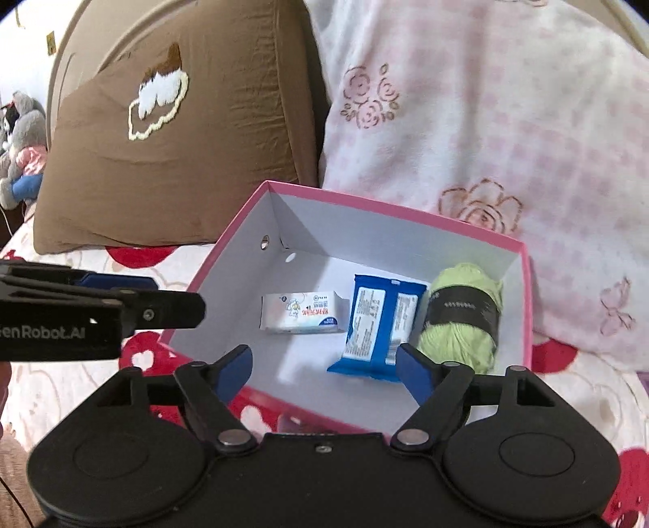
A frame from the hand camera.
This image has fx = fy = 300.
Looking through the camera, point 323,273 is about 372 millimetres away.
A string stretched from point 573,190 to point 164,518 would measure 357 millimetres.
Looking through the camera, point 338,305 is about 327 millimetres away.
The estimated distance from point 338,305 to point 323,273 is 60 millimetres.
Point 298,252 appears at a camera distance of 394 millimetres.
